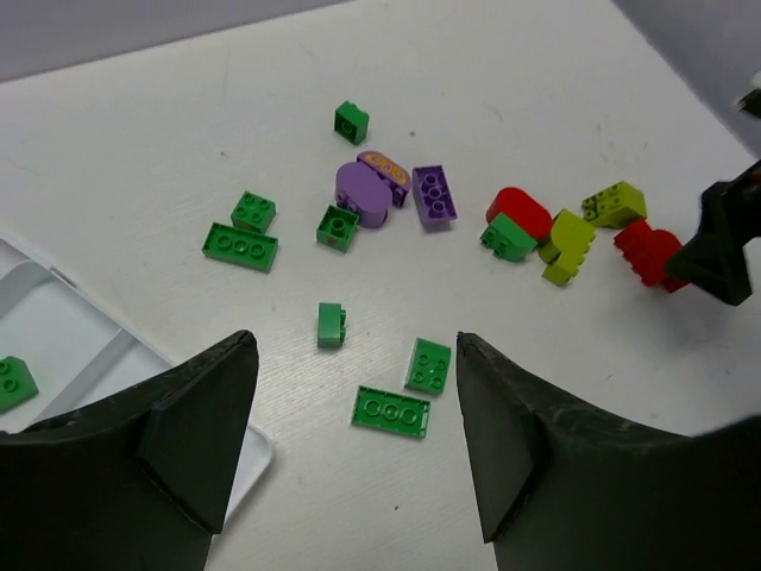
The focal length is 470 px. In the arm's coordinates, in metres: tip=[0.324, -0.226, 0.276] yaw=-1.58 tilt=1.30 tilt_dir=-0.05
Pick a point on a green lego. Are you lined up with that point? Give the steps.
Green lego: pixel (21, 391)
Spot straight below the gripper: (321, 436)
Offset right in the picture: about -0.237 m
Offset up in the picture: about 0.027 m
Picture right, in the arm's axes = (cos(yaw), sin(yaw)) = (cos(-1.58), sin(-1.58)) = (-0.009, -1.000)
Picture up, in the arm's axes = (-sin(yaw), cos(yaw)) = (1.000, -0.009)
Move = offset right * picture right + offset up * picture up = -0.237 * (-0.009, -1.000) + 0.027 * (1.000, -0.009) = (0.029, 0.237) m
New position = tip + move = (0.324, -0.226) + (0.029, 0.237) = (0.353, 0.011) m
Length of the move = sqrt(0.029^2 + 0.237^2) = 0.239 m
Lined up (within 0.02 m)? 0.239 >= 0.02, so no
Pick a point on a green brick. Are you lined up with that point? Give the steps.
Green brick: pixel (378, 409)
Spot straight below the gripper: (321, 436)
Offset right in the picture: about 0.047 m
Offset up in the picture: about 0.021 m
Picture right, in the arm's axes = (cos(yaw), sin(yaw)) = (cos(-1.58), sin(-1.58)) = (-0.009, -1.000)
Picture up, in the arm's axes = (-sin(yaw), cos(yaw)) = (1.000, -0.009)
Move = offset right * picture right + offset up * picture up = 0.047 * (-0.009, -1.000) + 0.021 * (1.000, -0.009) = (0.021, -0.047) m
New position = tip + move = (0.324, -0.226) + (0.021, -0.047) = (0.345, -0.273) m
Length of the move = sqrt(0.021^2 + (-0.047)^2) = 0.051 m
Lined up (within 0.02 m)? 0.051 >= 0.02, so no
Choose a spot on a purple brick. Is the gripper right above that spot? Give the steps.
Purple brick: pixel (434, 202)
Spot straight below the gripper: (321, 436)
Offset right in the picture: about 0.101 m
Offset up in the picture: about 0.223 m
Picture right, in the arm's axes = (cos(yaw), sin(yaw)) = (cos(-1.58), sin(-1.58)) = (-0.009, -1.000)
Picture up, in the arm's axes = (-sin(yaw), cos(yaw)) = (1.000, -0.009)
Move = offset right * picture right + offset up * picture up = 0.101 * (-0.009, -1.000) + 0.223 * (1.000, -0.009) = (0.222, -0.103) m
New position = tip + move = (0.324, -0.226) + (0.222, -0.103) = (0.546, -0.329) m
Length of the move = sqrt(0.222^2 + (-0.103)^2) = 0.245 m
Lined up (within 0.02 m)? 0.245 >= 0.02, so no
